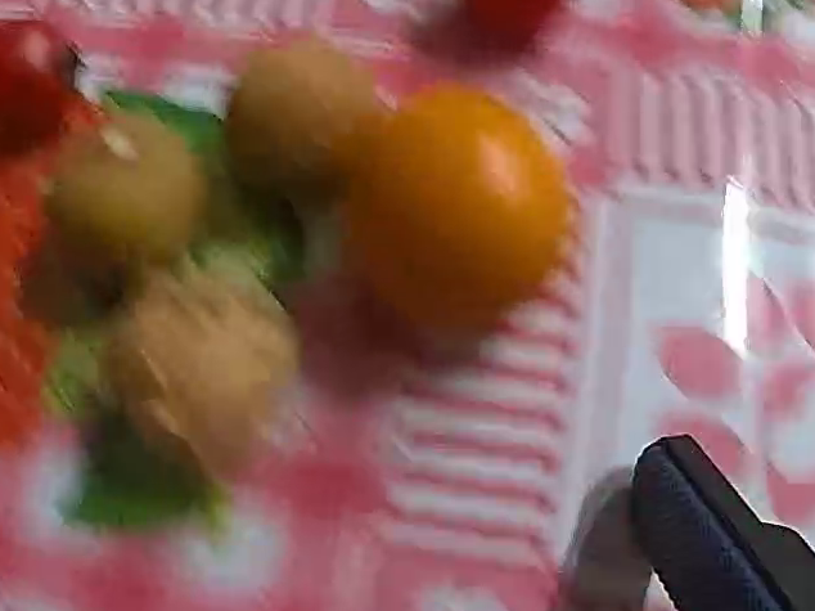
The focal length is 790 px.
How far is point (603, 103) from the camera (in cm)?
14.1
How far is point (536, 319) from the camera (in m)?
0.12
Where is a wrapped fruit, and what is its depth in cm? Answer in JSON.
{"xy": [202, 368], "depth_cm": 10.2}
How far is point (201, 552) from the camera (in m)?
0.11
